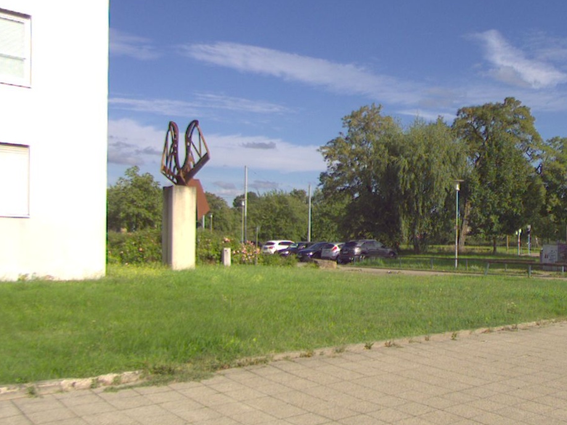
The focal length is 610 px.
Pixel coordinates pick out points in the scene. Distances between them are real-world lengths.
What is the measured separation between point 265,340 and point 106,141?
9341 mm

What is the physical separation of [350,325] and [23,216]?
8814 millimetres

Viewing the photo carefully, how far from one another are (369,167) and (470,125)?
11.5 meters

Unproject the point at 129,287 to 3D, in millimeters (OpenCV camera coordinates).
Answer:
(-2927, 1418, 12324)

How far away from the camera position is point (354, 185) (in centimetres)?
6034

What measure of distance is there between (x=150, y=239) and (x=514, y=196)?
29.0 meters

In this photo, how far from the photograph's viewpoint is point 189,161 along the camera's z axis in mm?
18766

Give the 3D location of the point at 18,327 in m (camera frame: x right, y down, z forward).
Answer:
(-3.15, 1.35, 7.86)

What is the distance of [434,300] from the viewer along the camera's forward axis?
36.5 ft

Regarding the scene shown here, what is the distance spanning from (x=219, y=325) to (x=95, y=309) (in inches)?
96.0

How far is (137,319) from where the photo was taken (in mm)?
8576

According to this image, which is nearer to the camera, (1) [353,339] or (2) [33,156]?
(1) [353,339]

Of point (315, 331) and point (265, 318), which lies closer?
point (315, 331)

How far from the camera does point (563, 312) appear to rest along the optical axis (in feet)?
33.4

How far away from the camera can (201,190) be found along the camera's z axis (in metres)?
18.8

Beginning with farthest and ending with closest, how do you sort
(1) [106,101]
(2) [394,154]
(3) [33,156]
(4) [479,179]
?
(2) [394,154], (4) [479,179], (1) [106,101], (3) [33,156]

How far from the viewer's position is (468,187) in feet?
154

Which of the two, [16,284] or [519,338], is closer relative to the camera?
[519,338]

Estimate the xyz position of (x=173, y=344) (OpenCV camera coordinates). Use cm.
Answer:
(-116, 136, 676)

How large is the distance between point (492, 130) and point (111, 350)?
4372 cm

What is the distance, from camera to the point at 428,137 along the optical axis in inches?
1779

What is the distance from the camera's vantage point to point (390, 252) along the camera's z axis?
42.5 metres

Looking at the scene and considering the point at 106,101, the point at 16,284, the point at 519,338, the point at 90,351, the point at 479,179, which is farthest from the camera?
the point at 479,179
